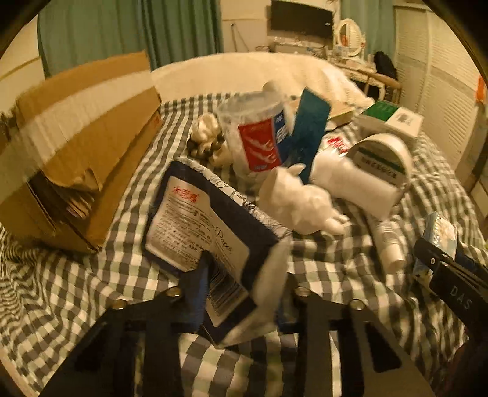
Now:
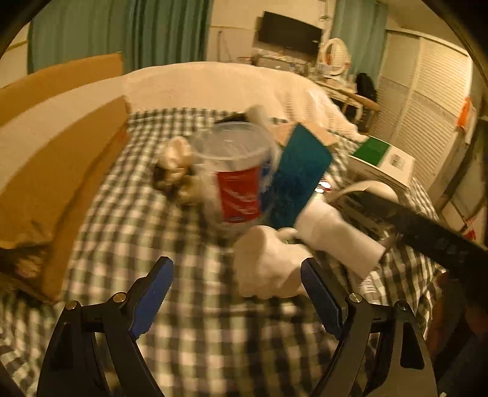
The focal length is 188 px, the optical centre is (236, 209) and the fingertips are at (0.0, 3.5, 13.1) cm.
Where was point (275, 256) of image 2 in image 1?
[285, 187]
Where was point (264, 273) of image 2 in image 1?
[278, 201]
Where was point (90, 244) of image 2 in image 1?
[133, 201]
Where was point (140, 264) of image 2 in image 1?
[179, 211]
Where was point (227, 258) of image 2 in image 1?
[255, 203]
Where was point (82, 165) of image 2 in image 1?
[124, 139]
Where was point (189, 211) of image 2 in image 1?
[222, 172]
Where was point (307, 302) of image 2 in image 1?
[328, 241]
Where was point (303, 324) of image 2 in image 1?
[326, 263]
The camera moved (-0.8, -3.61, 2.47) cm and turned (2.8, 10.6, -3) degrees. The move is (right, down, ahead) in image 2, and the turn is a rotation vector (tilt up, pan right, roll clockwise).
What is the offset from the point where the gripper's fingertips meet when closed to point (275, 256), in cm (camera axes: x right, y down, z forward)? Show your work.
In image 1: (285, 187)
Lens distortion: small
Corrected for the turn = (285, 187) rotated by (-2.8, -10.6, 3) degrees = (250, 198)
Parallax in y = 198 - 256 = -58 px
Pixels from centre = 198 - 209 = -11 px
Depth = (focal length * move down - pixels from centre * move ahead) / parallax = (188 * (-3.61) - (-11) * 2.47) / (-58) = (-678.68 - (-27.17)) / (-58) = -651.51 / (-58) = 11.2 cm
Right of the camera = (x - centre x) * depth / focal length = (275 - 236) * 11.2 / 188 = 2.3 cm
Down from the camera = (y - centre y) * depth / focal length = (256 - 209) * 11.2 / 188 = 2.8 cm
From the fingertips = (right, down, depth) - fingertips = (2.3, 2.8, 11.2) - (0.0, 3.5, 13.1) = (2.3, -0.7, -1.9) cm
Between the fingers? maybe
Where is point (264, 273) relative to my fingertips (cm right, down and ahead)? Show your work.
In image 1: (278, 201)
Lens distortion: small
Corrected for the turn = (278, 201) rotated by (-2.8, -10.6, 3) degrees = (243, 212)
Parallax in y = 212 - 273 = -61 px
Pixels from centre = 212 - 209 = 3 px
Depth = (focal length * move down - pixels from centre * move ahead) / parallax = (188 * (-3.61) - 3 * 2.47) / (-61) = (-678.68 - 7.41) / (-61) = -686.09 / (-61) = 11.2 cm
Right of the camera ~ 1.8 cm
Down from the camera ~ 4.0 cm
From the fingertips = (right, down, depth) - fingertips = (1.8, 4.0, 11.2) - (0.0, 3.5, 13.1) = (1.8, 0.5, -1.9) cm
Between the fingers? yes
